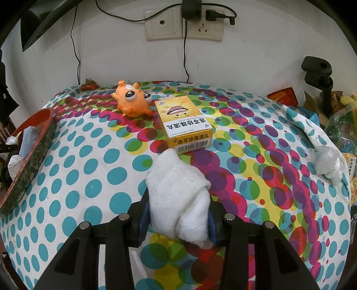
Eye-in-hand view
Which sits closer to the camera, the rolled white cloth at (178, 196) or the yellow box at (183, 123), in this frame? Of the rolled white cloth at (178, 196) and the yellow box at (183, 123), the one in front from the camera's view is the rolled white cloth.
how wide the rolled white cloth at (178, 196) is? The rolled white cloth at (178, 196) is approximately 4.1 cm in width.
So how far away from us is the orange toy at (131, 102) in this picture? The camera depth at the orange toy at (131, 102) is 18.5 cm.
